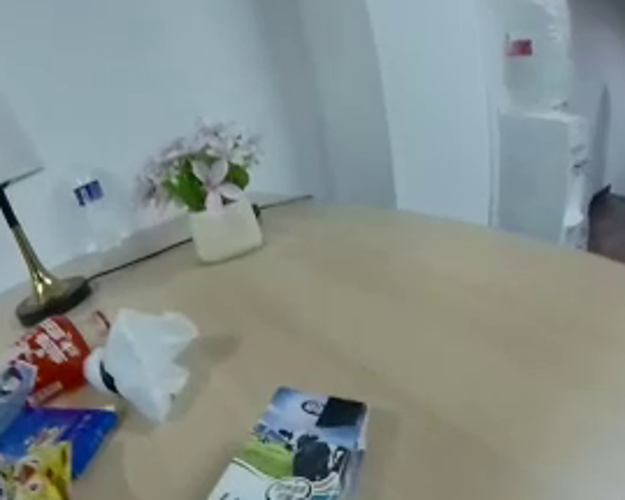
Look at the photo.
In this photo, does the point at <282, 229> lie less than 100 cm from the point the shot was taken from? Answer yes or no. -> Yes.
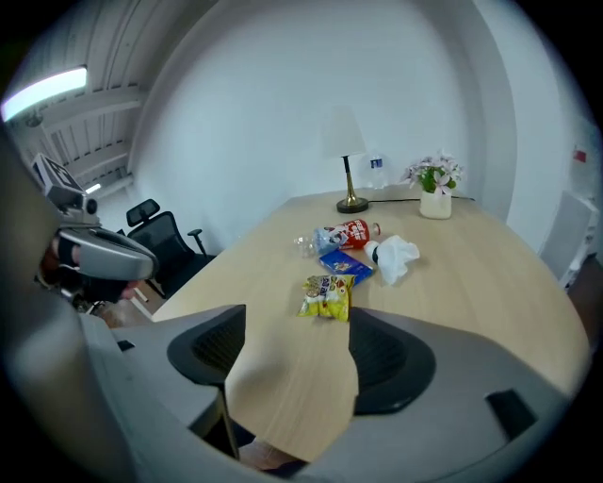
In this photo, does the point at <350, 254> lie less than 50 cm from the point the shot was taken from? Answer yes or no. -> Yes.
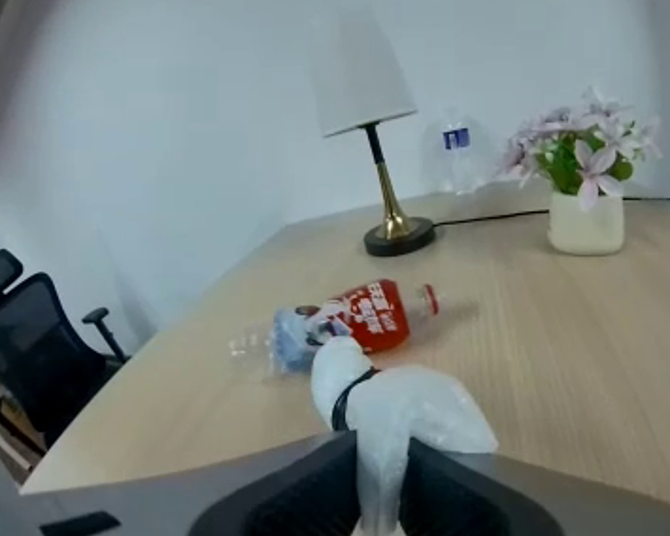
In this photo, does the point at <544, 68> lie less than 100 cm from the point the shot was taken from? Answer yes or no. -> Yes.
